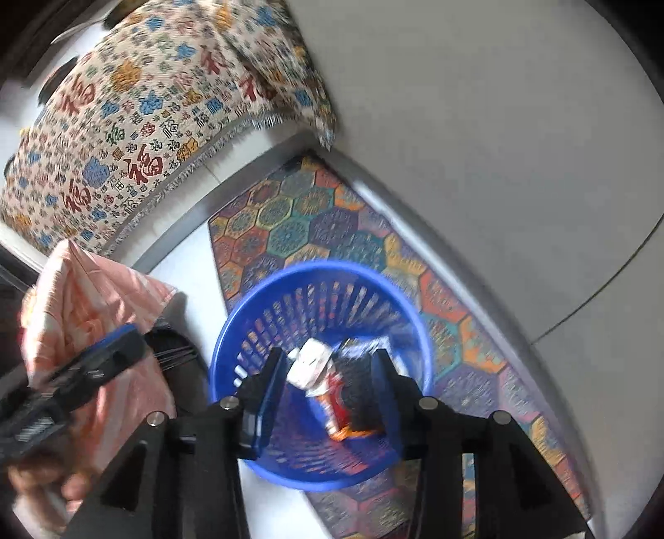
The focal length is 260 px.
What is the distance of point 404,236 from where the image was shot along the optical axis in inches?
22.35

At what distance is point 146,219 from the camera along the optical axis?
72.4 cm

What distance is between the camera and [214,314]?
2.227 feet

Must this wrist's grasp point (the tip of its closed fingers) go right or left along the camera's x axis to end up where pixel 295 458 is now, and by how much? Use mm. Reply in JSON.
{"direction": "left", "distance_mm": 42}

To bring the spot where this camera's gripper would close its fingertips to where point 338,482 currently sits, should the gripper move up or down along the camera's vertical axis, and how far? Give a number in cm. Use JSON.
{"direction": "down", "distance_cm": 14.5}

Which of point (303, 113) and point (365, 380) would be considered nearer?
point (365, 380)

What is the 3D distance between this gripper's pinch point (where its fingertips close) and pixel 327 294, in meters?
0.229

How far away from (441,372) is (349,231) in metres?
0.394

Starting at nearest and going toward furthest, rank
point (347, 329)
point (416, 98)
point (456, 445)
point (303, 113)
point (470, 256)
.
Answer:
1. point (456, 445)
2. point (416, 98)
3. point (470, 256)
4. point (347, 329)
5. point (303, 113)

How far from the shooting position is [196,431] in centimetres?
6.0

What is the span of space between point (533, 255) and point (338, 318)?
0.308m

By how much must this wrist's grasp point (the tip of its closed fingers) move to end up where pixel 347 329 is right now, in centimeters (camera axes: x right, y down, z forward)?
(3.3, 4.1, 31.1)

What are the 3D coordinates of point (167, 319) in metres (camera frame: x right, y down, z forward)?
(-0.513, 0.110, 0.695)

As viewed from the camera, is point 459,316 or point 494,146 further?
point 459,316

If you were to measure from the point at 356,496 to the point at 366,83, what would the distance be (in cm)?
72.1

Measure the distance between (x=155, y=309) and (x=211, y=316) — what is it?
6.77 inches

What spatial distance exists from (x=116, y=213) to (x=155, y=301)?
38.3 centimetres

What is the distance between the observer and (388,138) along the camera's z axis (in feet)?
1.194

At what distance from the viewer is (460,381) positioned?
15.63 inches

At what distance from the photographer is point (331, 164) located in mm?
777

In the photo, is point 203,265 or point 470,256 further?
point 203,265

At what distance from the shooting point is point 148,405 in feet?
1.042

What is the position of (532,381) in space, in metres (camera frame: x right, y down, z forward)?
(0.368, 0.173, 0.322)

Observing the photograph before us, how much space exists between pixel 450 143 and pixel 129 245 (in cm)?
103.7

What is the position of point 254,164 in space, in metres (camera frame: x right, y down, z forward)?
(-0.261, -0.430, 0.808)

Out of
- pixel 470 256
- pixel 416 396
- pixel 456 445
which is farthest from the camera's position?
pixel 470 256

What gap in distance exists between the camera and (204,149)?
2.157 ft
